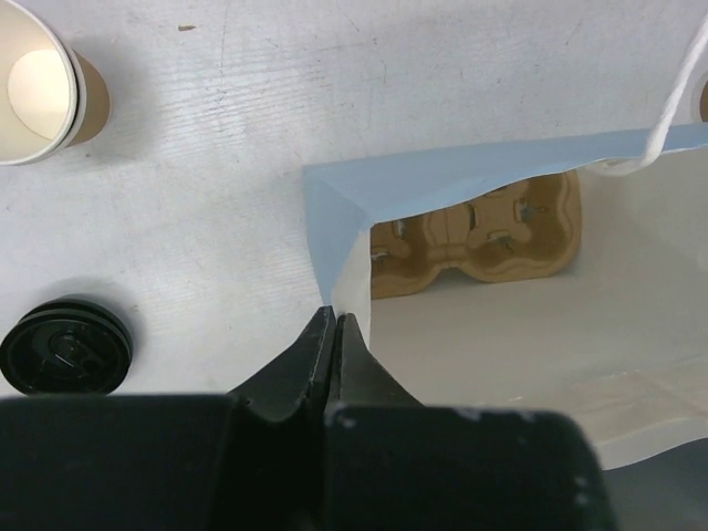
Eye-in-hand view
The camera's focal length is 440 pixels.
Q: What's the depth of the point at x=135, y=230 in this frame? Roughly is fine.
A: 36 cm
Q: Can you tell how far the point at x=528, y=138 is from the camera? Roughly is fine.
A: 40 cm
Q: Please report the distance between the lens and the point at x=298, y=287. Roughly is fine.
A: 40 cm
Q: Where along the depth axis is the point at x=293, y=100, counting from the camera? Roughly is fine.
A: 36 cm
Q: Find the depth of the point at x=427, y=90. Roughly is fine.
A: 37 cm
Q: depth from camera for the point at x=532, y=58
Roughly is fine.
A: 38 cm
